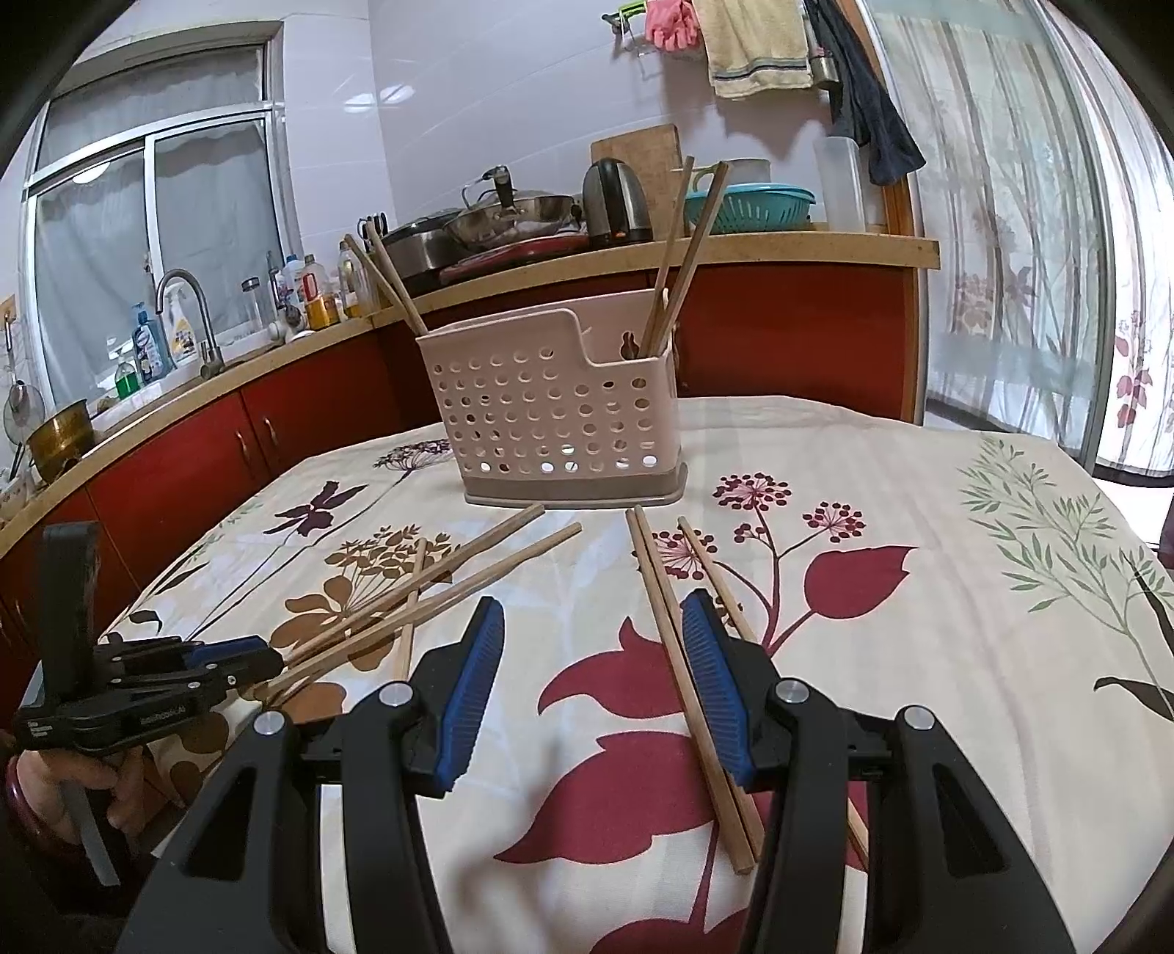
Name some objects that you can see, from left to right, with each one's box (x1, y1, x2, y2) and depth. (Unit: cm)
wooden chopstick: [255, 522, 582, 699]; 22.3 cm
wooden chopstick: [286, 503, 545, 666]; 26.4 cm
wooden chopstick: [390, 535, 428, 681]; 23.0 cm
pink plastic basket: [417, 290, 687, 508]; 30.2 cm
black electric kettle: [583, 158, 653, 249]; 80.9 cm
wooden cutting board: [591, 124, 682, 240]; 89.9 cm
wooden chopstick: [633, 506, 765, 862]; 11.9 cm
wooden chopstick: [649, 161, 729, 356]; 24.9 cm
teal plastic basket: [685, 183, 815, 234]; 68.9 cm

